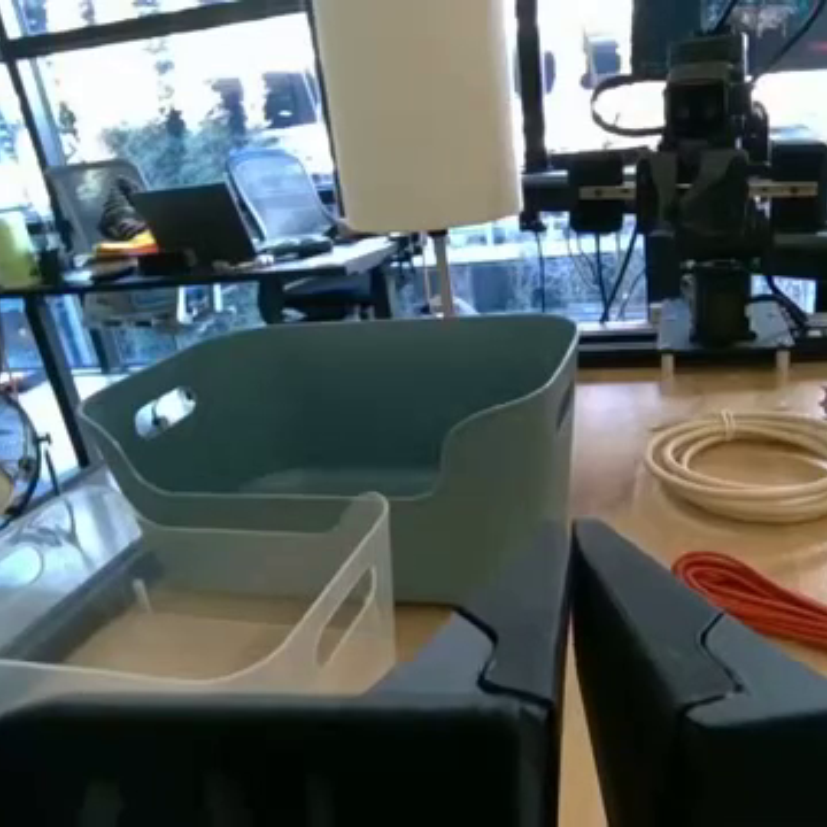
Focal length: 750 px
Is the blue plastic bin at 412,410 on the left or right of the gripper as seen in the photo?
Left

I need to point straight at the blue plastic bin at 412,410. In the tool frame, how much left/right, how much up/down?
7.2 cm left / 12.5 cm down

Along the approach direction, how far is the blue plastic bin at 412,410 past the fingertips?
42.4 cm

